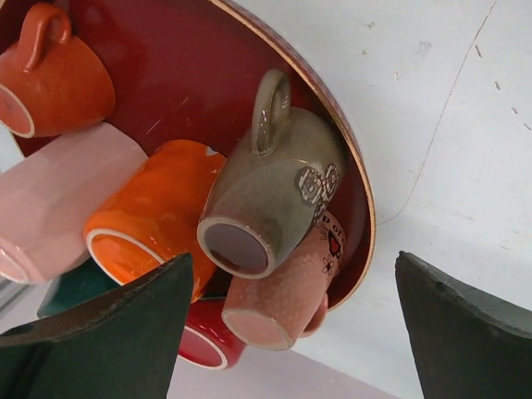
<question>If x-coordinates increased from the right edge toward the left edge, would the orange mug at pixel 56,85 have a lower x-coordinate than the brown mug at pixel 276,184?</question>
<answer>no</answer>
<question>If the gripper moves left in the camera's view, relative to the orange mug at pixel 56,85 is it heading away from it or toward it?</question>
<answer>toward it</answer>
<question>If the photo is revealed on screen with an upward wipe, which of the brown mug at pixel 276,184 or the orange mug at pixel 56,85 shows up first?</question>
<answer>the brown mug</answer>
